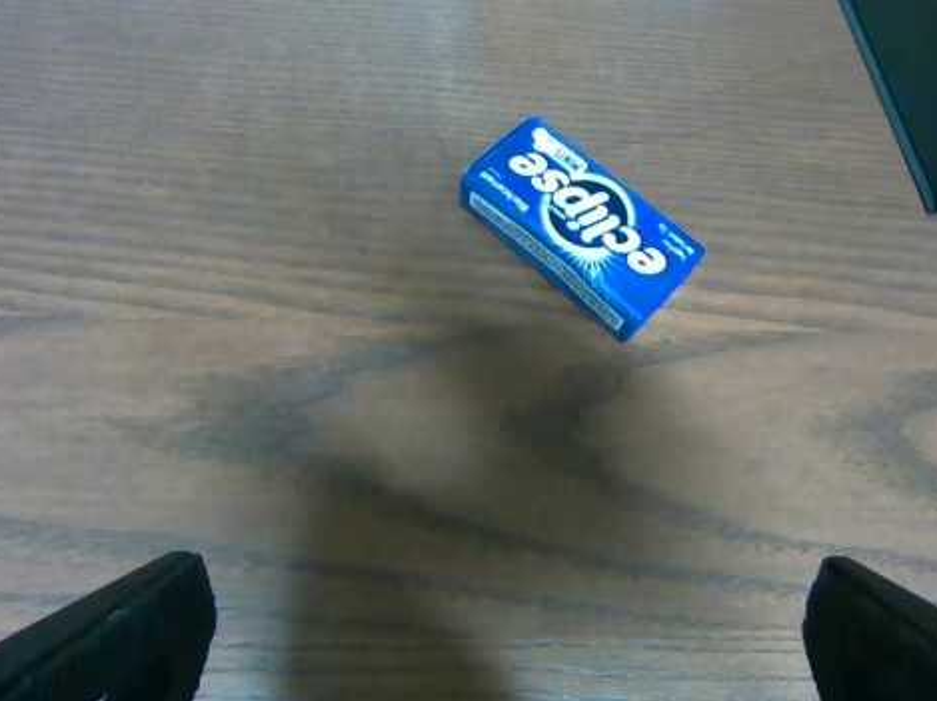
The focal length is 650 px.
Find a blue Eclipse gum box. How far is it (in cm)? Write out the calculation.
Pixel: (612, 252)
Opposite edges: (490, 148), (666, 299)
Apparent size = sqrt((666 - 490)^2 + (299 - 148)^2) = 232 px
Physical size ≈ 7.7 cm
Depth = focal length * physical size / apparent size = 650 * 7.7 / 232 = 21.6 cm
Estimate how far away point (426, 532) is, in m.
0.194
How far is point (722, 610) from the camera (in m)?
0.192
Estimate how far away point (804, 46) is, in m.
0.276
